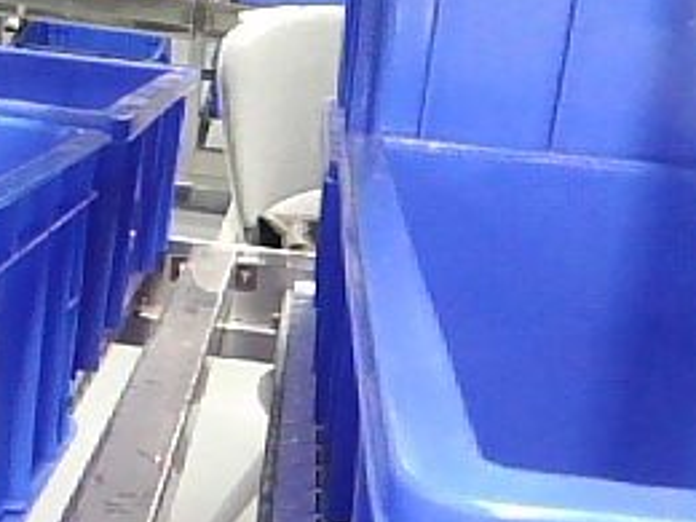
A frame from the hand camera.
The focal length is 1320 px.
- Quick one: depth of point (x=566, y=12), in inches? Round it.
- Approx. 27 inches
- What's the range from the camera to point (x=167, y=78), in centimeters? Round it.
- Approx. 96 centimeters
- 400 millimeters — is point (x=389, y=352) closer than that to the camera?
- Yes
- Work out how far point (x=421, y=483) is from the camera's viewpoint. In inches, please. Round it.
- Approx. 9 inches
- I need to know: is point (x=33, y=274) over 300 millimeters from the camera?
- Yes
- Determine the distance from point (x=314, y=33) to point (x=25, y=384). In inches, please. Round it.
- Approx. 46 inches
